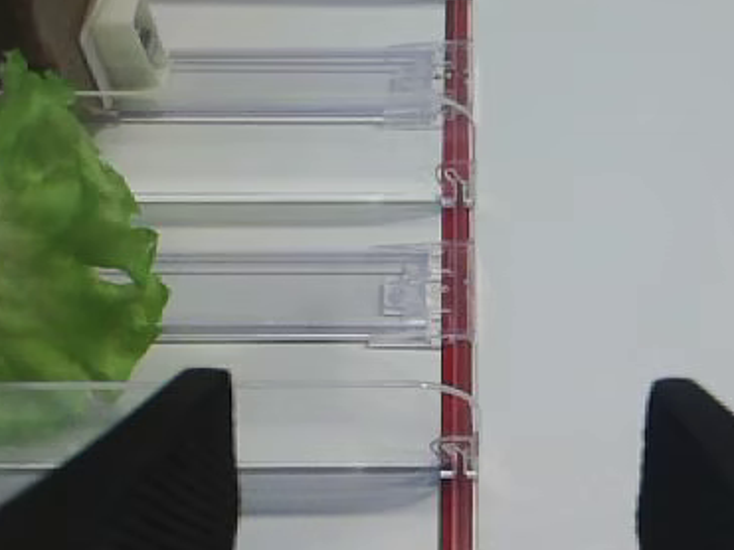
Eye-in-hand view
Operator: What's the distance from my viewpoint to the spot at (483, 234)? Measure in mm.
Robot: The camera is 348 mm from the spot at (483, 234).
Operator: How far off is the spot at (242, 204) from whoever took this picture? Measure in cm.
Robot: About 36.5 cm from the camera.
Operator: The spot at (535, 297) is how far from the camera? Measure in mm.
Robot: The camera is 332 mm from the spot at (535, 297).
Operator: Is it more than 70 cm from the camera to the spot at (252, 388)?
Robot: No.
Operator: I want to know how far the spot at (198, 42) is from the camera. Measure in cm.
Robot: The spot at (198, 42) sits about 41.4 cm away.
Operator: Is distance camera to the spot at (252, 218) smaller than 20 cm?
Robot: No.
